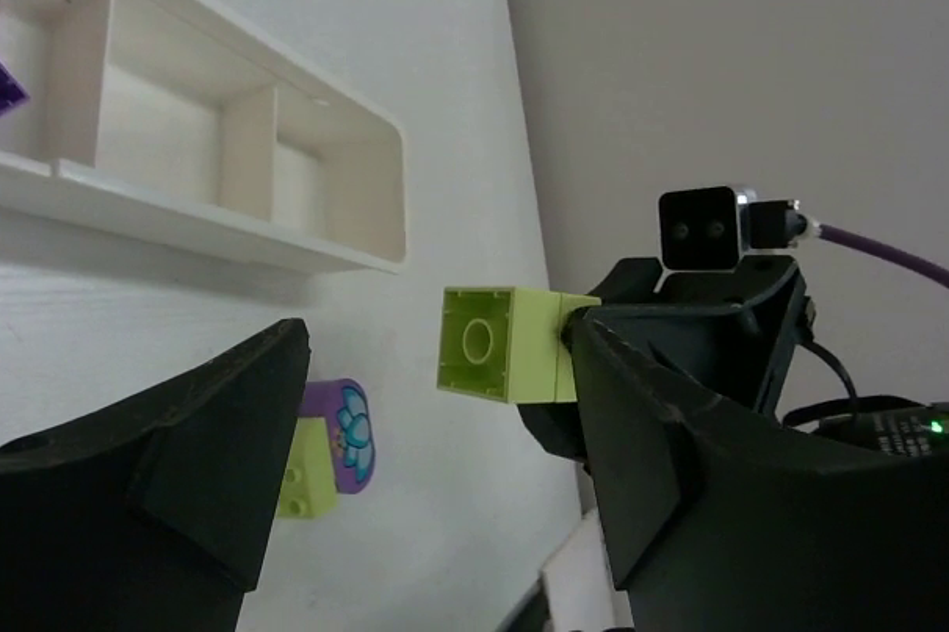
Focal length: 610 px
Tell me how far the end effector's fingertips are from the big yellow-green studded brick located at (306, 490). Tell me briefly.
roughly 19.8cm

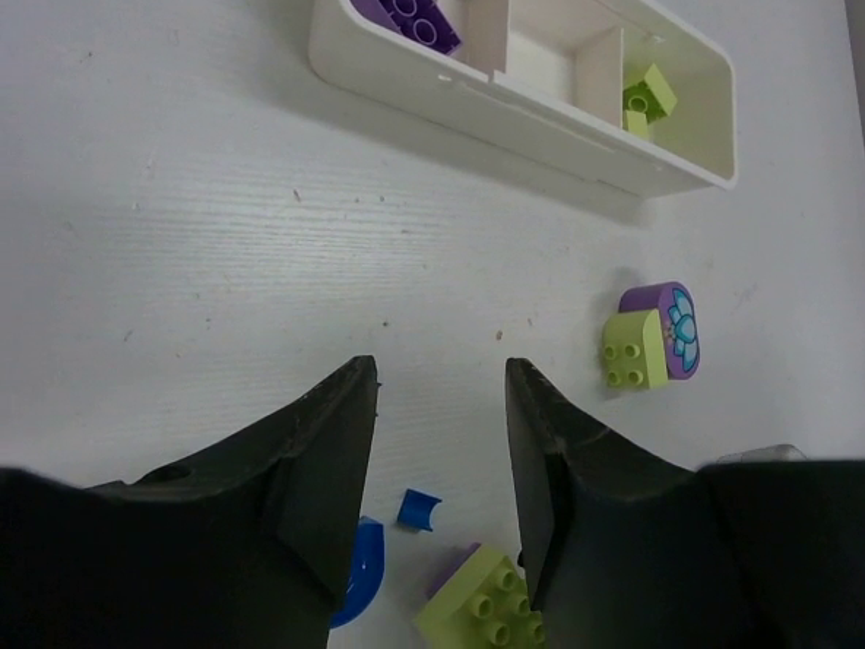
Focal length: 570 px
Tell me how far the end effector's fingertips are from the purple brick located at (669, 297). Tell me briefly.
roughly 25.1cm

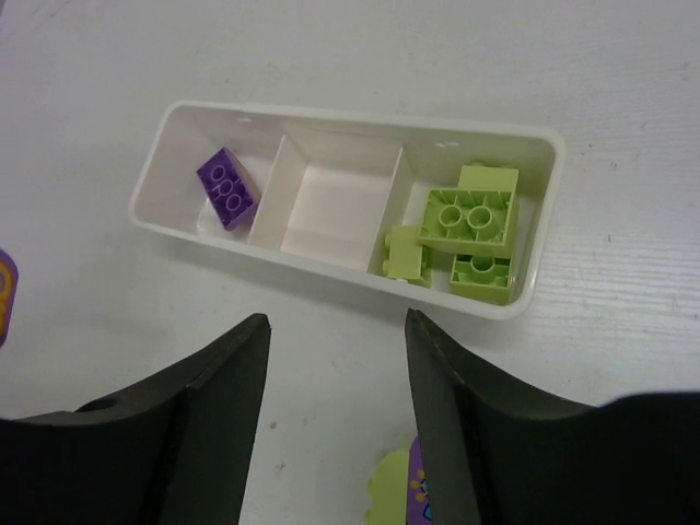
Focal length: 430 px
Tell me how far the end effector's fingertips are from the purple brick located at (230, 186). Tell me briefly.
roughly 22.2cm

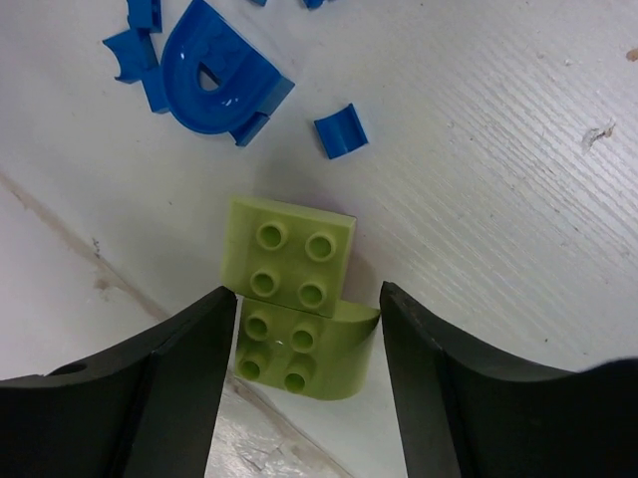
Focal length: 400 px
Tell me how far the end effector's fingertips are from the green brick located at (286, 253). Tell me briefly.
roughly 2.8cm

